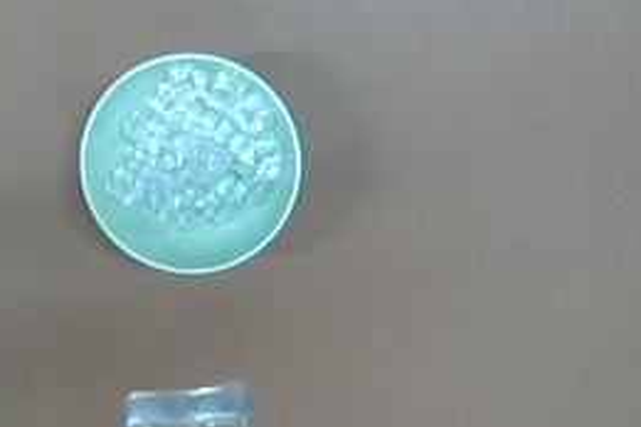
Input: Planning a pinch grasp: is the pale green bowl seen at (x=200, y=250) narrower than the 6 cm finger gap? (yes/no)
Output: no
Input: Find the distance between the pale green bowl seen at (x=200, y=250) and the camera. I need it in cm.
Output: roughly 59.9 cm
